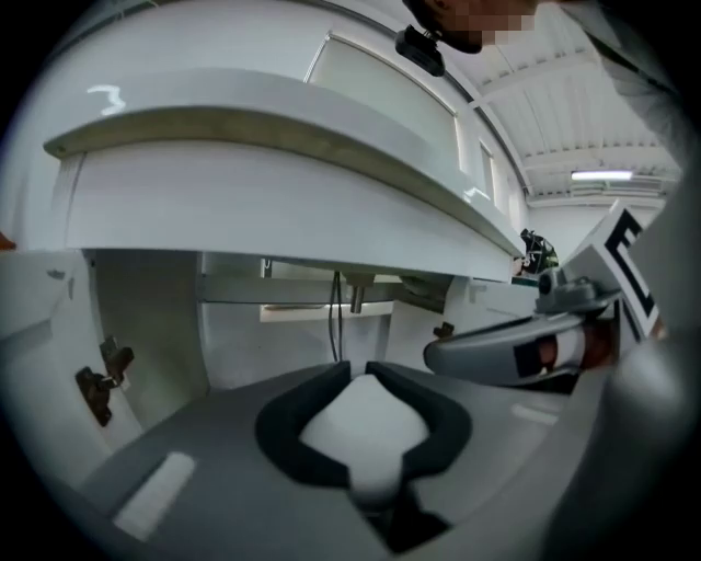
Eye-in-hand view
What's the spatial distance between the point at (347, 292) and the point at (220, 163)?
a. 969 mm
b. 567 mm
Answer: b.
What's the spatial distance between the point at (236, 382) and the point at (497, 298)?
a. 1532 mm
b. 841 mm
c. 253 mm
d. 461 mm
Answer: b.
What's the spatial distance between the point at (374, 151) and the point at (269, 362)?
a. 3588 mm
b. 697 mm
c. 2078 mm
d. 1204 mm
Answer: b.
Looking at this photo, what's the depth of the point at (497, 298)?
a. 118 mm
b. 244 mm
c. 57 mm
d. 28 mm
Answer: b.
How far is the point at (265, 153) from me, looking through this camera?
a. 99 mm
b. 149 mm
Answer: a.
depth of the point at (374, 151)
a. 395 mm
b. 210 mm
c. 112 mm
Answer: c.
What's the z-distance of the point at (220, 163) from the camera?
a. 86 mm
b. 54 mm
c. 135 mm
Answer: a.
